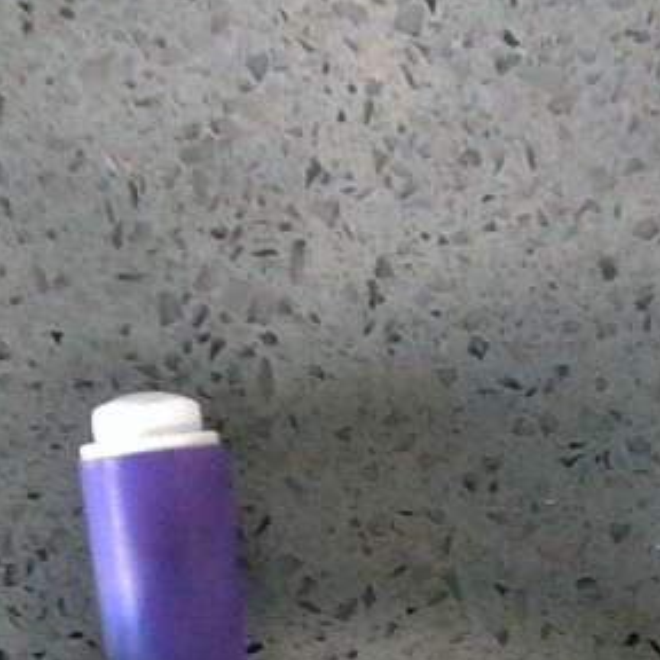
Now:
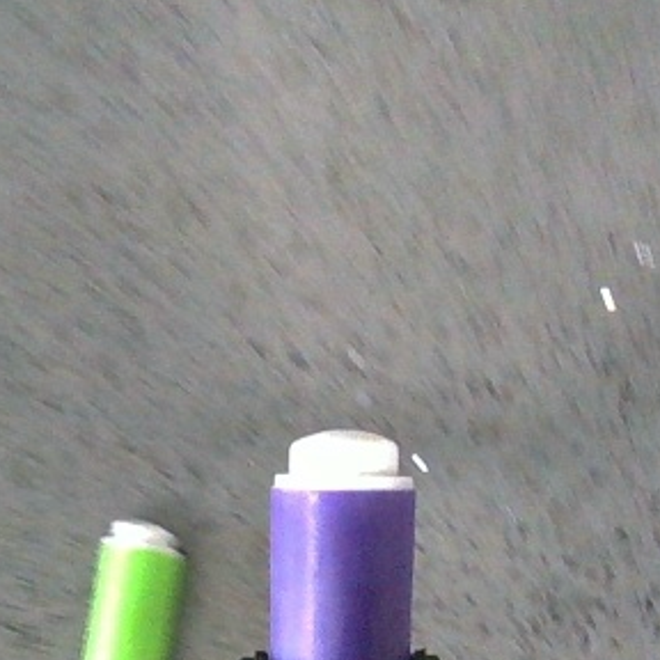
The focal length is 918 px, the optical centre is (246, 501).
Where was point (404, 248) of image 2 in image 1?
out of view
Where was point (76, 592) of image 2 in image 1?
out of view
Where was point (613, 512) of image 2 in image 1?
[284, 137]
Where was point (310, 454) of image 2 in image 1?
moved
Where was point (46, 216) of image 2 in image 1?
out of view
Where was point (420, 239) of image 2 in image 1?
out of view
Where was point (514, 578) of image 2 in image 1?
[117, 292]
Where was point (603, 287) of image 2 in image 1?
out of view
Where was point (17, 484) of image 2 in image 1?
out of view
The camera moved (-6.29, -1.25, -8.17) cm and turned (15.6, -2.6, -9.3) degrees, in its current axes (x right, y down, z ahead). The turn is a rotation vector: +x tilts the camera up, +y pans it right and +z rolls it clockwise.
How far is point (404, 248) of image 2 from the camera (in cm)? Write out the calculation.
In image 1: out of view, so can't triangulate
Estimated depth ≈ 20.7 cm
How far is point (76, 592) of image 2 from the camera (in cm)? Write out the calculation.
In image 1: out of view, so can't triangulate
Estimated depth ≈ 19.3 cm
